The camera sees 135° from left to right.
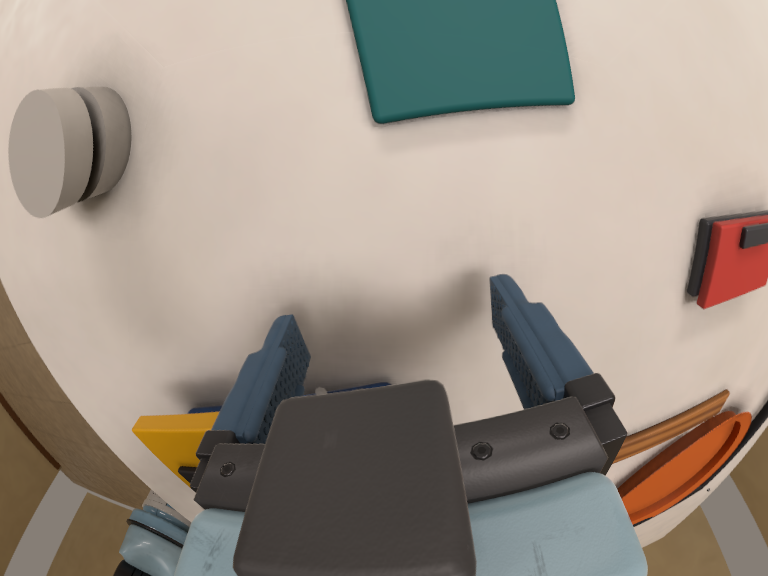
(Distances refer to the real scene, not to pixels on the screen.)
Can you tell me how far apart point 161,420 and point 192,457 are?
3.0 centimetres

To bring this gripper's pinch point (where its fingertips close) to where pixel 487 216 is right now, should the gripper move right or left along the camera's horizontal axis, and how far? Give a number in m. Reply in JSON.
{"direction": "right", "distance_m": 0.047}

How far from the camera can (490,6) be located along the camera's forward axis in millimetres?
102

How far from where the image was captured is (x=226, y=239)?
16.6cm

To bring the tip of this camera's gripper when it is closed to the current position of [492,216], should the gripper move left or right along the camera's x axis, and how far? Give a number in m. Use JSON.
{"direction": "right", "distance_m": 0.050}

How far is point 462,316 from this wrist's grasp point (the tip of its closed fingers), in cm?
4.9

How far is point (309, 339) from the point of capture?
19.5 cm

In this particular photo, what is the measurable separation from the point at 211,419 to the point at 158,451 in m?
0.068

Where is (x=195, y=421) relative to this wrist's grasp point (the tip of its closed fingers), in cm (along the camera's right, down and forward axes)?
(-11.0, 5.8, -0.7)

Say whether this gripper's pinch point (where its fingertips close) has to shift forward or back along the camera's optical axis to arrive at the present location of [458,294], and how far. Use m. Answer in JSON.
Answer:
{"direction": "forward", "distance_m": 0.021}

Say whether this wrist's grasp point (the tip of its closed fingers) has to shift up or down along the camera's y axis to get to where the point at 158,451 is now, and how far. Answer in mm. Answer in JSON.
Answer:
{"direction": "down", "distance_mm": 92}

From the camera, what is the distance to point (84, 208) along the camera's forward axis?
6.06 inches

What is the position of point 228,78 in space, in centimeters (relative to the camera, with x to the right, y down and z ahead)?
(-7.7, -10.3, 12.6)

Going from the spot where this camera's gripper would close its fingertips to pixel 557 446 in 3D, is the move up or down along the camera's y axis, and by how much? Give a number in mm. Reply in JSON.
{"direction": "down", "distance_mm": 17}

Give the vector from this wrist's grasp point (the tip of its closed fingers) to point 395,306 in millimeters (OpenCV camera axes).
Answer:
(1, -5, 25)

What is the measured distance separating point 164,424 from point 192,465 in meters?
0.035

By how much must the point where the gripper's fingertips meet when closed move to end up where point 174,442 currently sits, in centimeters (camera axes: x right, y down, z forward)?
(-13.0, 7.7, -0.5)

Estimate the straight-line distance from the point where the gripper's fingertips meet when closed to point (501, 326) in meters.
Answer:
0.051

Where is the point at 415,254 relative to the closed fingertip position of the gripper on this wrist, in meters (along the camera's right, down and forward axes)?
(0.011, -0.033, 0.010)

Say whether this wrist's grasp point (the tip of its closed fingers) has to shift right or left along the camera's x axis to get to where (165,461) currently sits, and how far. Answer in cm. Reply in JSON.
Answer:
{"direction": "left", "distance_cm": 15.4}
